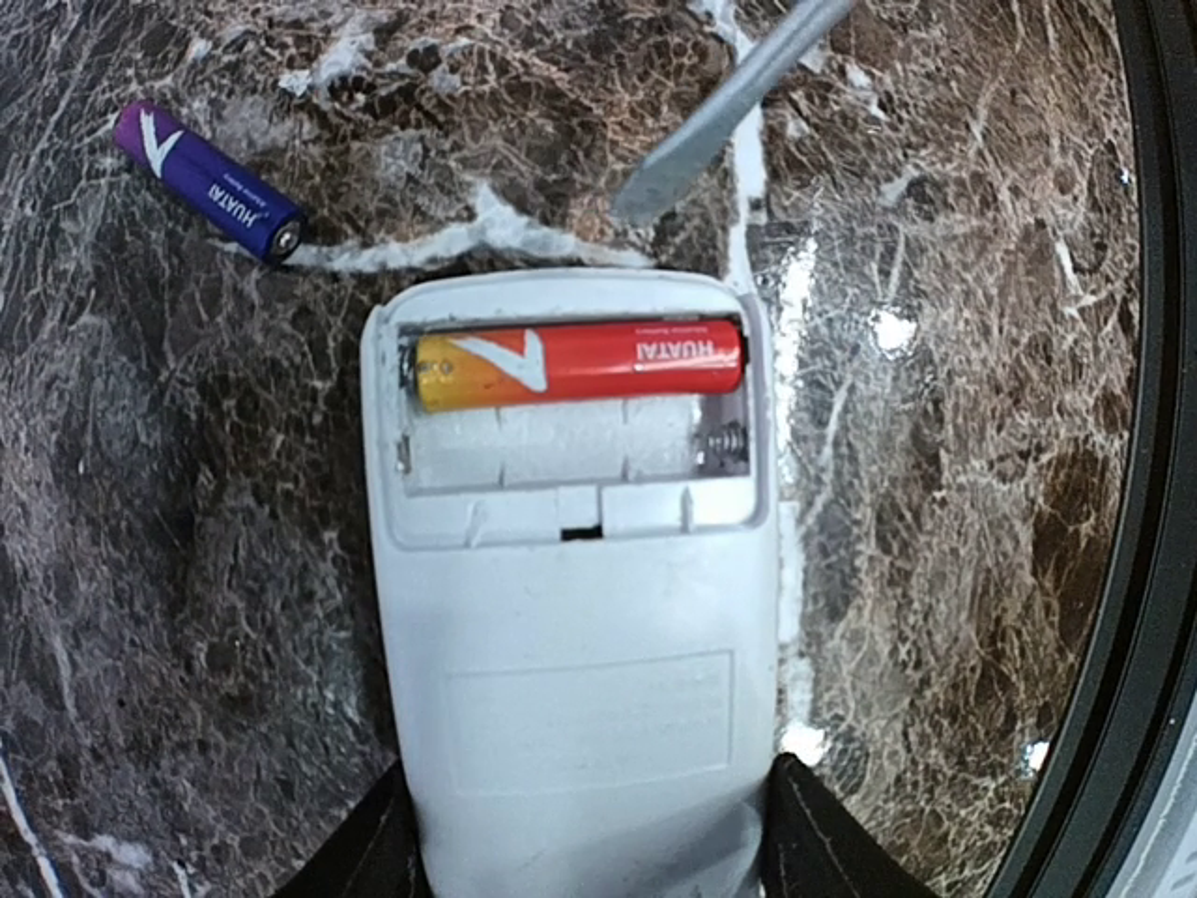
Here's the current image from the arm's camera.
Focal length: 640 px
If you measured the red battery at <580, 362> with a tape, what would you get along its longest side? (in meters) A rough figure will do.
0.04 m.

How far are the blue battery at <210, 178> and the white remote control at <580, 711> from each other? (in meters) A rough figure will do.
0.09 m.

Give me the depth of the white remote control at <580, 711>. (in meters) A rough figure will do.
0.08 m.

